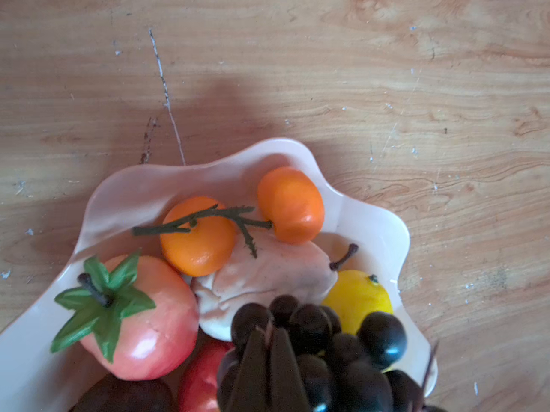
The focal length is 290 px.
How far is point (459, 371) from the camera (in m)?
0.288
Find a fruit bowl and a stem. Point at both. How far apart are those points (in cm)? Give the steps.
Fruit bowl: pixel (32, 382), depth ≈ 14.3 cm
Stem: pixel (83, 279), depth ≈ 13.4 cm
Gap in the image plane ≈ 6.0 cm
Depth gap = 14.3 − 13.4 = 0.9 cm
Distance = √(gap in the image plane² + depth gap²) = √(6.0² + 0.9²) = 6.1 cm
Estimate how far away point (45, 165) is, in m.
0.196
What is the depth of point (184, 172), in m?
0.168
